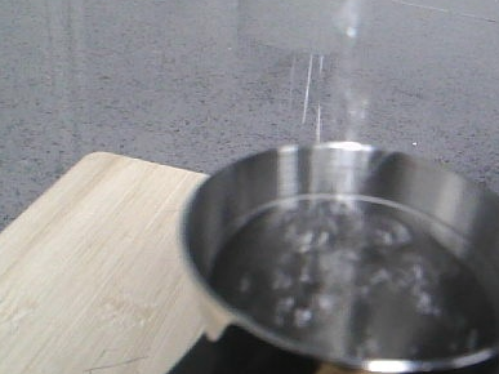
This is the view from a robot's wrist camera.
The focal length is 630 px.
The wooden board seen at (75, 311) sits nine inches from the camera.
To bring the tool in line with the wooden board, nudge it left.
